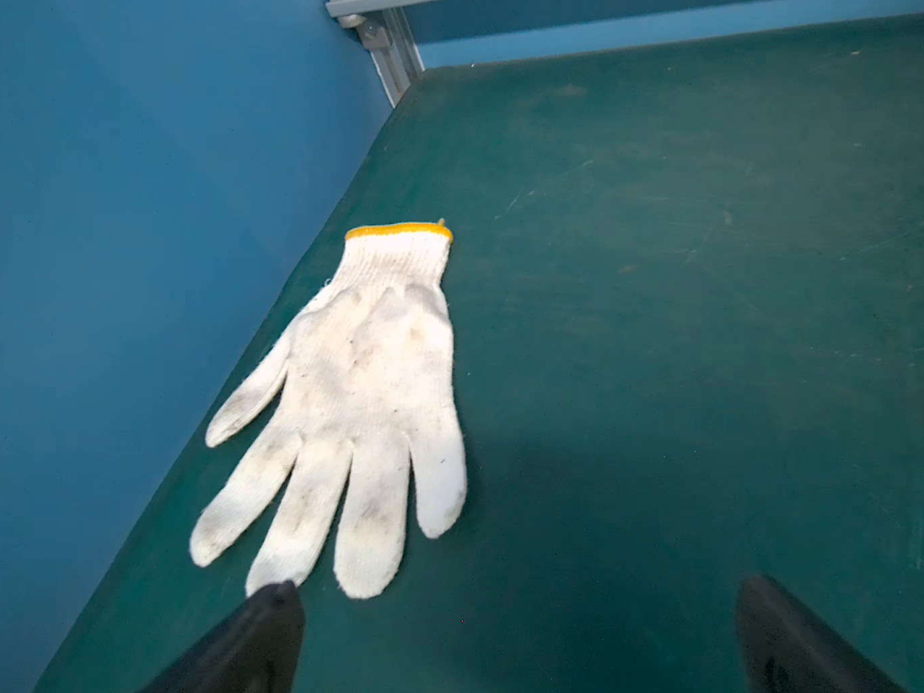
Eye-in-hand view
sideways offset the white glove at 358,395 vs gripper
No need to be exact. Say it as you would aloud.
Left: eight centimetres.
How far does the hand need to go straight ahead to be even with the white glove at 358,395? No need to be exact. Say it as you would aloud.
Thirteen centimetres.
